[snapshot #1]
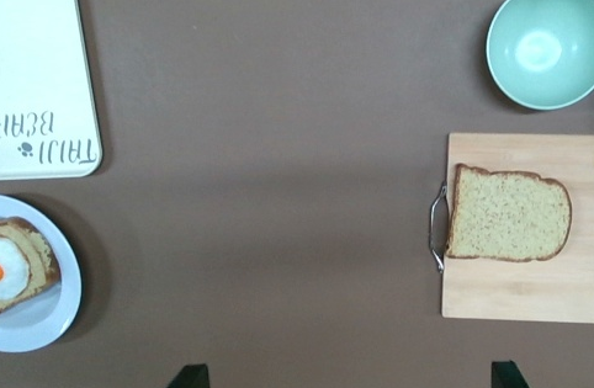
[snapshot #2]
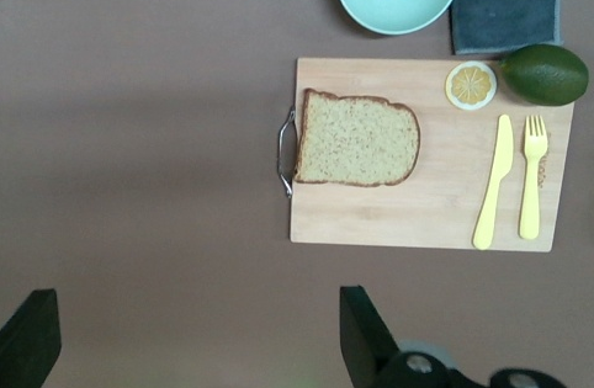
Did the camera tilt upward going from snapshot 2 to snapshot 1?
Yes
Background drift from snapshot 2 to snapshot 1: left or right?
Right
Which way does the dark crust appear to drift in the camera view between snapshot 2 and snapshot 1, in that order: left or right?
Right
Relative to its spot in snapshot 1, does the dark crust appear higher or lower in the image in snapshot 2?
Higher
